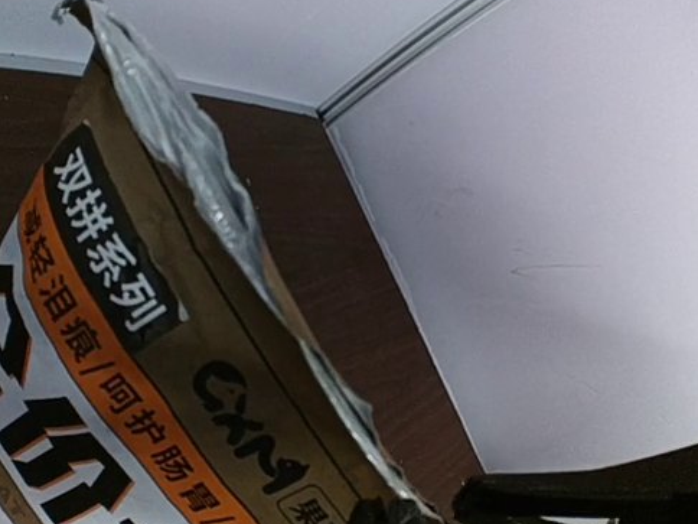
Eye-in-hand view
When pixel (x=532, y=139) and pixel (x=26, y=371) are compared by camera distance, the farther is pixel (x=532, y=139).
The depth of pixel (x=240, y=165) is 0.576 m.
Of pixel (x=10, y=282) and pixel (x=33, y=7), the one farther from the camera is pixel (x=33, y=7).
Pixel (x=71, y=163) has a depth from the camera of 0.111 m.
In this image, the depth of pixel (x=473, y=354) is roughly 0.719 m.
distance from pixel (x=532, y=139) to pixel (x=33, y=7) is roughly 0.638 m
